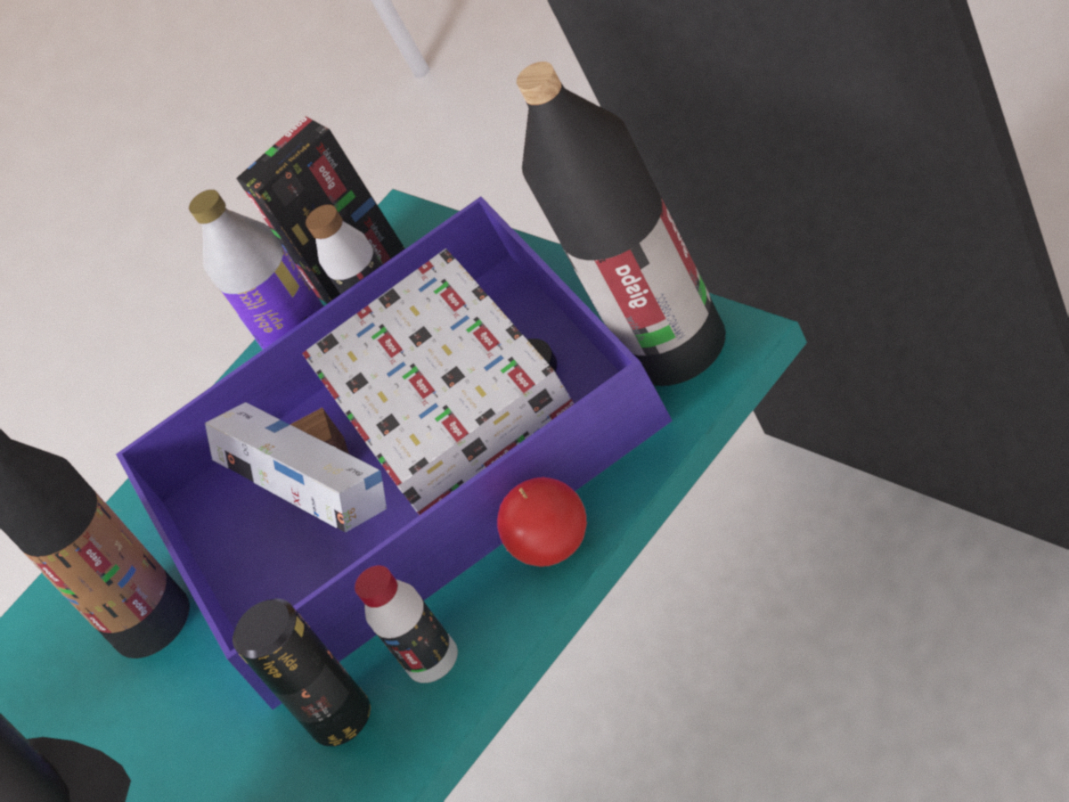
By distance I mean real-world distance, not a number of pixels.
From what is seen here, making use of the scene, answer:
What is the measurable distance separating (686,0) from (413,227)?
34.0 cm

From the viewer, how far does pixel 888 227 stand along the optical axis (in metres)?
2.043

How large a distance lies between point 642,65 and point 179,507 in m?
0.669

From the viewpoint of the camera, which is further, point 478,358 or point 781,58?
point 781,58

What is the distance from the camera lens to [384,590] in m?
1.537

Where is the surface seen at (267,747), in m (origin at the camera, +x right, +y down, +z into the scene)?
(-0.212, 0.275, 1.627)

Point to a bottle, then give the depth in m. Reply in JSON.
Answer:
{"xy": [252, 270], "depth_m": 1.808}

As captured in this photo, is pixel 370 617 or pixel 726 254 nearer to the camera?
pixel 370 617

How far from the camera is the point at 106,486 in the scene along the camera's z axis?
3.082 m

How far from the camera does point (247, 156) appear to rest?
350.6 cm

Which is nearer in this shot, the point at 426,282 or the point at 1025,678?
the point at 426,282

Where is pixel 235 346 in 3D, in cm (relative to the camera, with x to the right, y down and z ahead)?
(-46.3, -8.5, 317.8)

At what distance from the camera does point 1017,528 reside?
7.770ft

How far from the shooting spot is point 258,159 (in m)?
1.868

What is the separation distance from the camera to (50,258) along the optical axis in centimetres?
354.3

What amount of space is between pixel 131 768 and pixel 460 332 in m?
0.446

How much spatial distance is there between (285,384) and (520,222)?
1.281 meters

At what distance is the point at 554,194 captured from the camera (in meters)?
1.561
